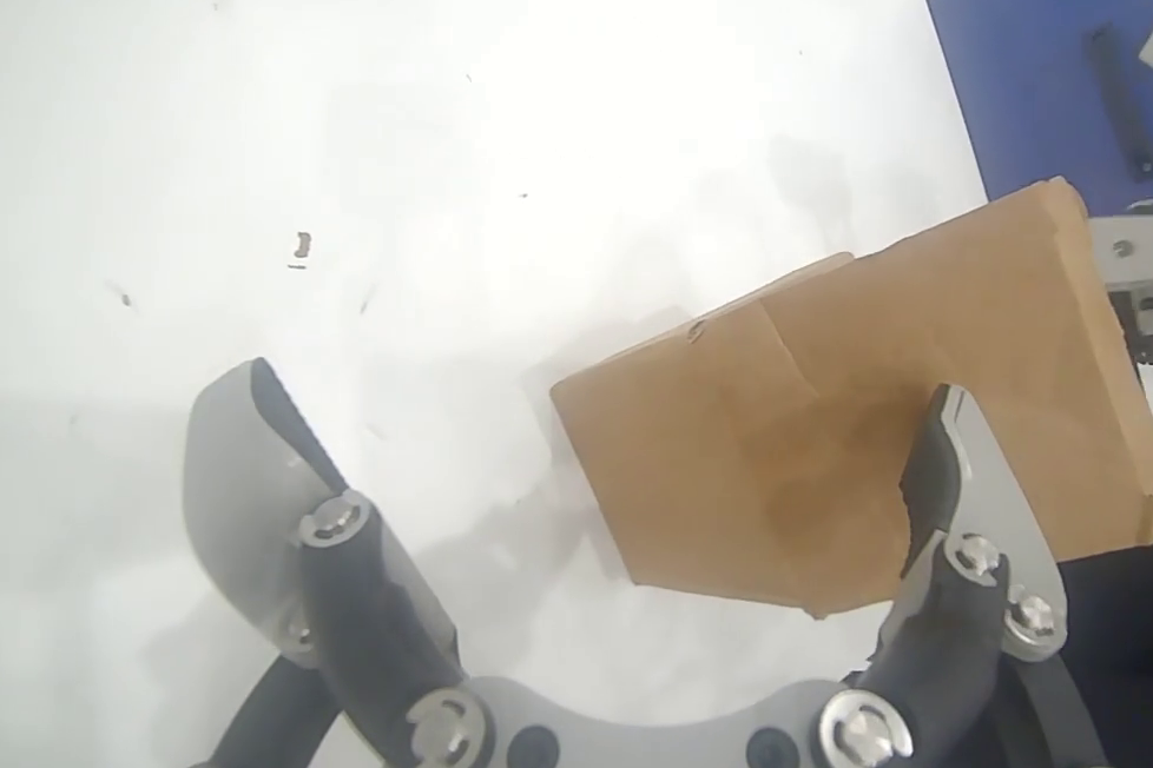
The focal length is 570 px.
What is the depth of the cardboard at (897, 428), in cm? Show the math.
Physical size ≈ 15.5 cm
Edge pixels: (609, 525), (1126, 352)
Size in pixels = √((1126 - 609)² + (525 - 352)²) = 545 px
Distance = focal length × physical size / size in pixels = 570 × 15.5 / 545 = 16.2 cm
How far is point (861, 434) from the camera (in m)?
0.13
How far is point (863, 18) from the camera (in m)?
0.41
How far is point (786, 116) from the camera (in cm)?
32.6
